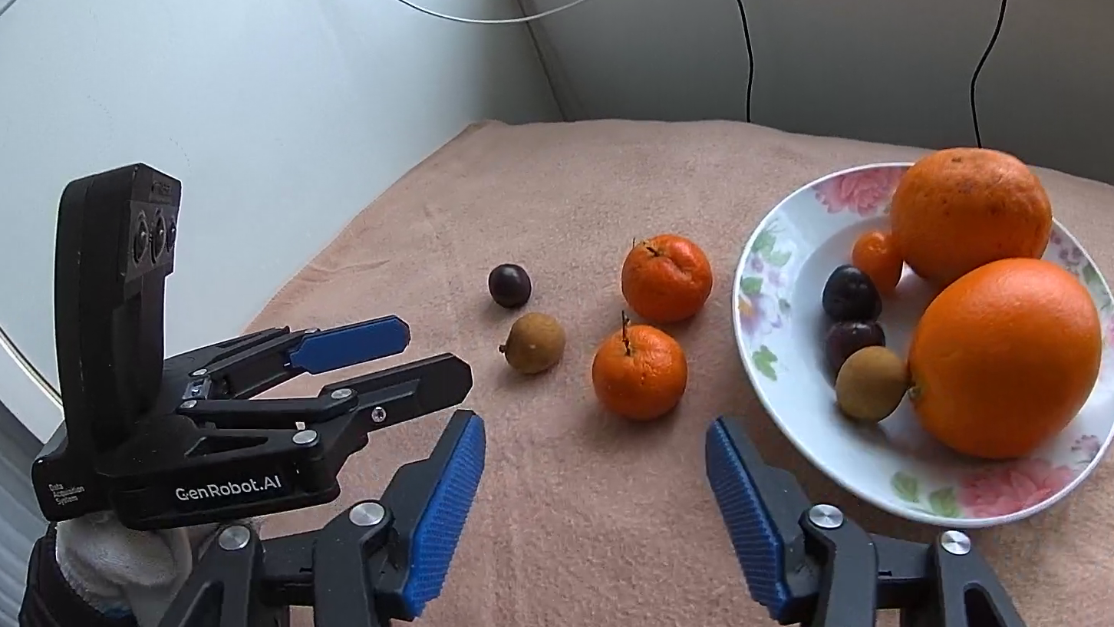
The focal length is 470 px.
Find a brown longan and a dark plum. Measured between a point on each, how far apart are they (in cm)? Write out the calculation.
Brown longan: at (533, 343), depth ≈ 20.9 cm
Dark plum: at (508, 284), depth ≈ 25.2 cm
Gap in the image plane ≈ 3.4 cm
Depth gap = 25.2 - 20.9 = 4.3 cm
Distance = sqrt(gap in the image plane^2 + depth gap^2) = sqrt(3.4^2 + 4.3^2) = 5.5 cm
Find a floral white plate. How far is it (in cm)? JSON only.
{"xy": [771, 247], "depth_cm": 19.1}
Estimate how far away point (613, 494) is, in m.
0.17
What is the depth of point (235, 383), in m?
0.15
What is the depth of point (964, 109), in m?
0.30
